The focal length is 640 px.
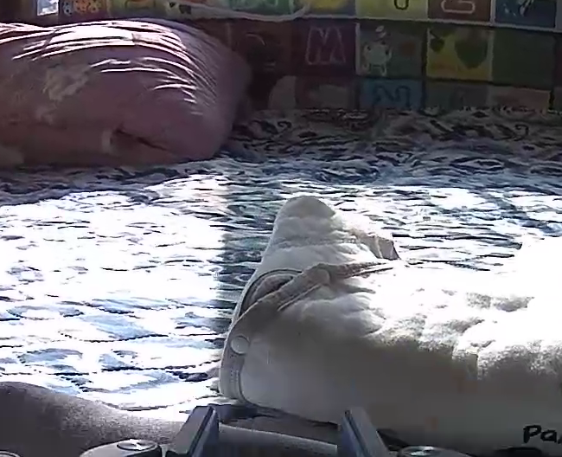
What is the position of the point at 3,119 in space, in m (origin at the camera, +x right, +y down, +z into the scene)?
(-0.553, -0.223, 1.197)

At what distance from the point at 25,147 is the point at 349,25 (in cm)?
88.1

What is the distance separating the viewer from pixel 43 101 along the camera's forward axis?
1.193 m

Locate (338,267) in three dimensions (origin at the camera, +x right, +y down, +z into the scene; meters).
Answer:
(0.032, 0.021, 0.355)

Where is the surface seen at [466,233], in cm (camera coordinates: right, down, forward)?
(21.7, 0.4, 73.6)

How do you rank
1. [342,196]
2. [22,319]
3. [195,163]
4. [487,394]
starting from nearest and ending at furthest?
[487,394], [22,319], [342,196], [195,163]

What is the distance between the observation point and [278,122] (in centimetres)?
167.2

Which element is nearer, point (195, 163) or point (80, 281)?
point (80, 281)

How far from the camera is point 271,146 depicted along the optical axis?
1.477m

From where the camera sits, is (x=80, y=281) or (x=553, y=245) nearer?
(x=553, y=245)

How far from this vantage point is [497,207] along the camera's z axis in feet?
2.912

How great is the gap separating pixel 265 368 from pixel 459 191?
0.752m

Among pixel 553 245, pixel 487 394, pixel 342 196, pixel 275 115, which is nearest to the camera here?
pixel 487 394

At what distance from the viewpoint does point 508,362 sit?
284 mm

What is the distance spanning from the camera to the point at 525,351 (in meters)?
0.286

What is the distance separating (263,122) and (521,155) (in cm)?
67.4

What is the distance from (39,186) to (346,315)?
2.896ft

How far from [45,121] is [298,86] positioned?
29.70 inches

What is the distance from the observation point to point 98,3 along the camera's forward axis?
1716 mm

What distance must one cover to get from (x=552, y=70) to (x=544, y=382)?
149.3 cm

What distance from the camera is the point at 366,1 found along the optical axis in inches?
62.65

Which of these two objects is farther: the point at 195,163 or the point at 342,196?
the point at 195,163

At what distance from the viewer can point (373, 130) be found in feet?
5.269
